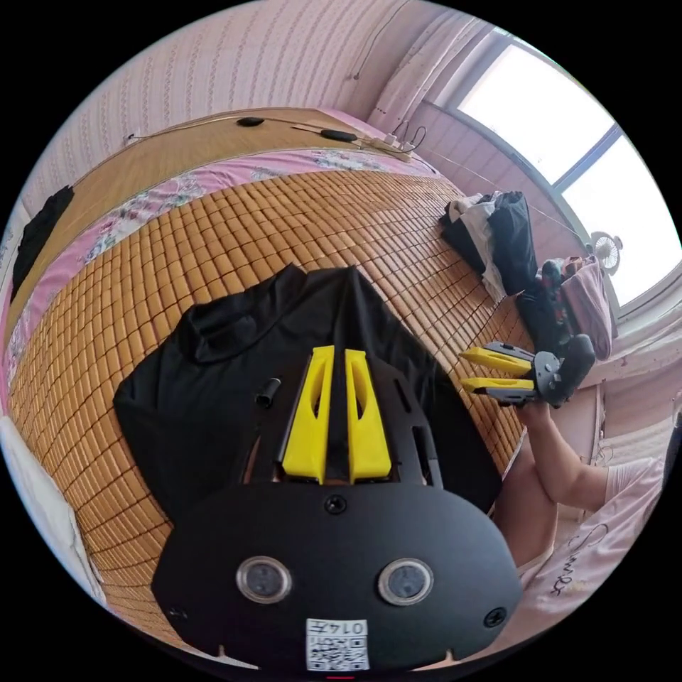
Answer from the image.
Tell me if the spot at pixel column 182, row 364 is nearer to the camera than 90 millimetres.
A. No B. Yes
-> A
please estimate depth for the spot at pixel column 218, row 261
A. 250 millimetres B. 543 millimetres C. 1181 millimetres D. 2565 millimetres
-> A
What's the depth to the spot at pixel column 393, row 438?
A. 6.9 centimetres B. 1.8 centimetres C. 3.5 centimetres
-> A
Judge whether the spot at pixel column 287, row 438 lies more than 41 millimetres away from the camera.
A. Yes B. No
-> A
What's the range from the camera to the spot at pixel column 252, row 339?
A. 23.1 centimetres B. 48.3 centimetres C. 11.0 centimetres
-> A
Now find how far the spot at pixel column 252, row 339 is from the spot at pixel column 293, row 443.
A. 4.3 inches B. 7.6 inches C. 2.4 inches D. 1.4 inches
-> B
